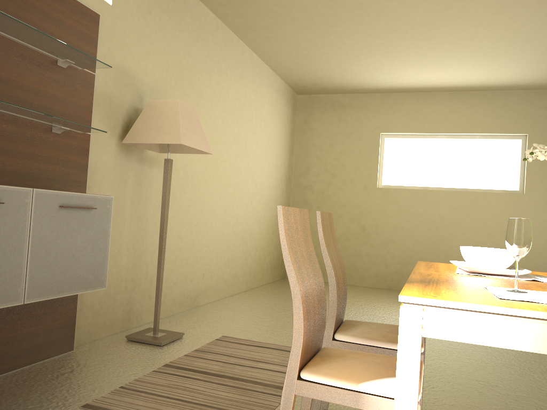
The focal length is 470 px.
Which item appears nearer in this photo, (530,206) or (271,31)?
(271,31)

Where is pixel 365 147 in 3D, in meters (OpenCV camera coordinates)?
(1.42, -0.90, 7.35)

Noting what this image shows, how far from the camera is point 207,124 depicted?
483 centimetres

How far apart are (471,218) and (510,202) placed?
56 cm

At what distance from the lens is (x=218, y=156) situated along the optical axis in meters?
5.10

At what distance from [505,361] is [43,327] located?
3.28 m

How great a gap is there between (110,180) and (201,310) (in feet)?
5.99

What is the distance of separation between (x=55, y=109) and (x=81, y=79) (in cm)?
31

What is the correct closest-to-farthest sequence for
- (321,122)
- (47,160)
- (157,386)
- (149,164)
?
(157,386) → (47,160) → (149,164) → (321,122)

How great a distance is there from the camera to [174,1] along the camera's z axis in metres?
4.13

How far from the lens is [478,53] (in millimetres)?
5401

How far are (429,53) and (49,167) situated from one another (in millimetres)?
4390

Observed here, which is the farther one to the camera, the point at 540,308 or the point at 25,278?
the point at 25,278

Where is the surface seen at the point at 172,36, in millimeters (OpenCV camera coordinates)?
(-877, -1467, 4125)

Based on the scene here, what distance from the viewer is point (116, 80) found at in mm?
3448

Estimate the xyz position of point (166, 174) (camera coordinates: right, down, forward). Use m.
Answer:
(-0.80, -0.23, 3.57)

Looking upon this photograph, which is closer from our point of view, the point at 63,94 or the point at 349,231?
the point at 63,94

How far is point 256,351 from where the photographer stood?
11.2 ft

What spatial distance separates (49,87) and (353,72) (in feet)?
14.6

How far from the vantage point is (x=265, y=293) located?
603cm

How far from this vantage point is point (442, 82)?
656cm

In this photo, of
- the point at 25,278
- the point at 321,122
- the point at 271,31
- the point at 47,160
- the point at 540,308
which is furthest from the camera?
the point at 321,122

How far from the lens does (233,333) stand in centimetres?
389
